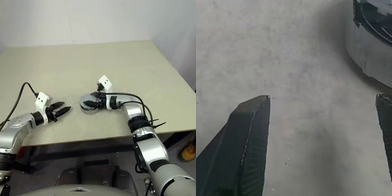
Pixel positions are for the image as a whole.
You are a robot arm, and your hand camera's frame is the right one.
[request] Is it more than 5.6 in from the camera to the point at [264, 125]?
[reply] No.
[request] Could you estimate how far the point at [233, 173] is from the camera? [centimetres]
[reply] It's roughly 6.3 cm from the lens.
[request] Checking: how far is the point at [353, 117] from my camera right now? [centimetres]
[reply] 13.2 cm or so.
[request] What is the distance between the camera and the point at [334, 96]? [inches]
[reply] That's 5.5 in.
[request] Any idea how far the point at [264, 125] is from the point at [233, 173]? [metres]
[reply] roughly 0.045 m
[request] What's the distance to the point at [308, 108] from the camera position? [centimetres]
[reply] Its depth is about 13.4 cm.
